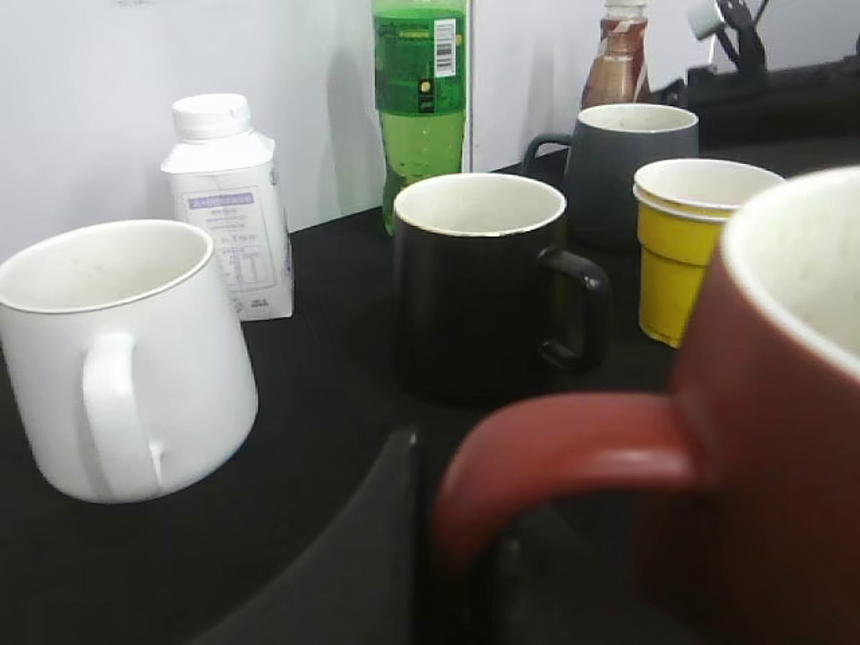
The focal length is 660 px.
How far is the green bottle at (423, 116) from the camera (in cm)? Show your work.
Actual size ≈ 5.7 cm
Edge pixels: (380, 116), (464, 116)
Size in the image = 464 − 380 = 84 px
Depth = focal length × actual size / size in the image = 660 × 5.7 / 84 = 44.8 cm
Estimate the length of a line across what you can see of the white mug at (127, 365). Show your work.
Actual size ≈ 11.8 cm
Edge pixels: (88, 228), (165, 494)
Size in the image = √((165 − 88)² + (494 − 228)²) = 277 px
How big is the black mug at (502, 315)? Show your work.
Actual size ≈ 11.2 cm
Edge pixels: (501, 174), (504, 396)
Size in the image = √((504 − 501)² + (396 − 174)²) = 222 px
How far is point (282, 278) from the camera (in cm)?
37.3
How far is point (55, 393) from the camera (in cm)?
23.5
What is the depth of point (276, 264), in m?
0.37
